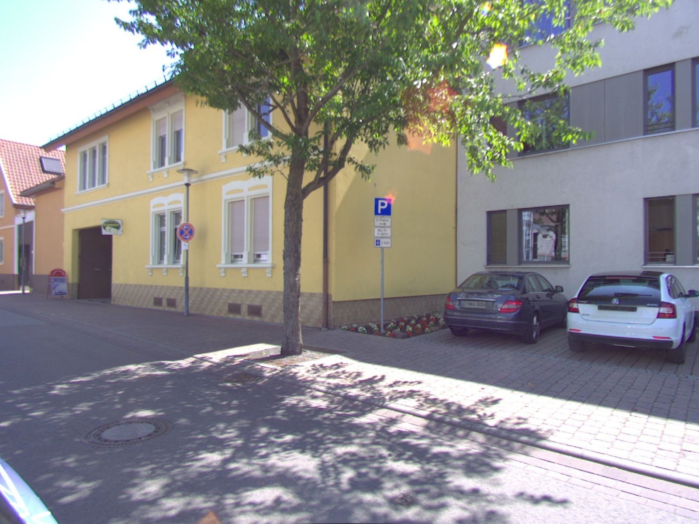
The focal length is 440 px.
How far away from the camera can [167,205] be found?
1512 cm

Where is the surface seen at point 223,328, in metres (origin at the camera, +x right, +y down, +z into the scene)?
(-2.96, 1.53, 10.32)

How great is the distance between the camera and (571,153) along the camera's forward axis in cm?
1230

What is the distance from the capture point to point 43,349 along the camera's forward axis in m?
7.91

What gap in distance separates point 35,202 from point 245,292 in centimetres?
2392

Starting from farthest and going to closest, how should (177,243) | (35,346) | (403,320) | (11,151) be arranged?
(11,151)
(177,243)
(403,320)
(35,346)

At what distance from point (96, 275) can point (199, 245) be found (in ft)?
36.2

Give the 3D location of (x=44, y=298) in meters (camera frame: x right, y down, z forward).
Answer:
(-14.10, 1.65, 20.22)

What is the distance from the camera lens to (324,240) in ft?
33.6

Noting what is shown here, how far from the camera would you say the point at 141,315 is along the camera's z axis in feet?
43.7

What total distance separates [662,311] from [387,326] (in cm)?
554

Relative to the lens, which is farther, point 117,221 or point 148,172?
point 117,221

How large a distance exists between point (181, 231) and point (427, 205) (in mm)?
7594

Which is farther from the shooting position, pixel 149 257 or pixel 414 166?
pixel 149 257

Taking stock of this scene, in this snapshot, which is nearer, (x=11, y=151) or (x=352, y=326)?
(x=352, y=326)

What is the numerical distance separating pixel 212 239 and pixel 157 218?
152 inches

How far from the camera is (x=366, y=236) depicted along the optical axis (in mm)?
11017

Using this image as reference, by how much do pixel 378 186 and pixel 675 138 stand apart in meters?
7.41

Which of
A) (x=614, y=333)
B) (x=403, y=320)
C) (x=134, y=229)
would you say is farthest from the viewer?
(x=134, y=229)

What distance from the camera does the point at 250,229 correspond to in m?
12.4

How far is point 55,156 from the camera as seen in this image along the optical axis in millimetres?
32650

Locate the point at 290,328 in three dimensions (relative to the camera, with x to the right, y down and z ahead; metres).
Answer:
(-1.39, 1.53, 10.34)

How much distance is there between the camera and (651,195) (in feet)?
36.7
